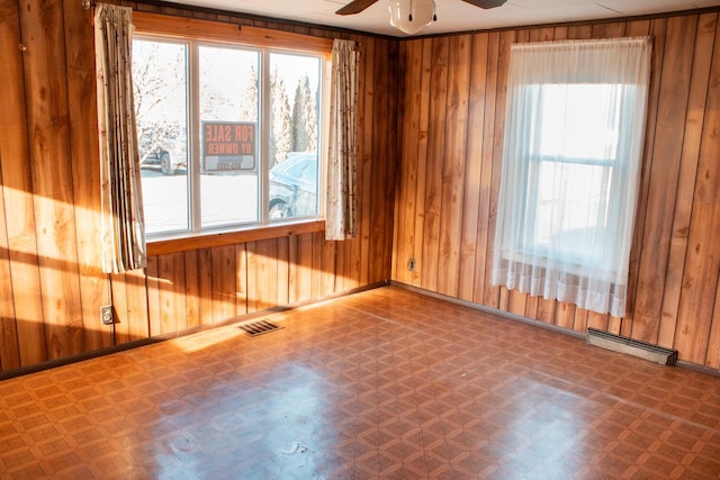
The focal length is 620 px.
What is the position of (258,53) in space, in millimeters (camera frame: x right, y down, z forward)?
(-789, -1446, 4770)

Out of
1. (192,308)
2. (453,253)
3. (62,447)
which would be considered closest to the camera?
(62,447)

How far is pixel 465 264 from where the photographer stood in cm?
552

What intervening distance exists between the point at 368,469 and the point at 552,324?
2.54m

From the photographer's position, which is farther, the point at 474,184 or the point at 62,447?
the point at 474,184

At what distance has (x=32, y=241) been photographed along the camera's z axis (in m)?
3.76

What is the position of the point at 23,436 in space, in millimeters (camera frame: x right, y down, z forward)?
(-1733, 1013, 3168)

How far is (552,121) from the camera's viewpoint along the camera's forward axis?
464cm

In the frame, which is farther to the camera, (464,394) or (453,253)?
(453,253)

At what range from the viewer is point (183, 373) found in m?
3.97

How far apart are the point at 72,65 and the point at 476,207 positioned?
329 centimetres

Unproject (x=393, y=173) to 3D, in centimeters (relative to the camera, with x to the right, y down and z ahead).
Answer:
(32, -64, 596)

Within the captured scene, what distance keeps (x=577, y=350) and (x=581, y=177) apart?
129 cm

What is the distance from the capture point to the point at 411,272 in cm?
599

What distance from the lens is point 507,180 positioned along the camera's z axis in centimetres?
498

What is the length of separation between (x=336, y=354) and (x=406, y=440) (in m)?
1.20

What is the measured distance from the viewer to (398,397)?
3740 mm

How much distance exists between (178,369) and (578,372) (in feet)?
8.81

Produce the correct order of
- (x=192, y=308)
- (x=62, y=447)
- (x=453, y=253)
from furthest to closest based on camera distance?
(x=453, y=253) > (x=192, y=308) > (x=62, y=447)

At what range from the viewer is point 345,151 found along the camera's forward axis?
5.27 meters

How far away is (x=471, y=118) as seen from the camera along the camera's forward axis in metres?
5.28

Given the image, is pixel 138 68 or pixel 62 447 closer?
pixel 62 447

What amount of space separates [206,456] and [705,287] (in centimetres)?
336
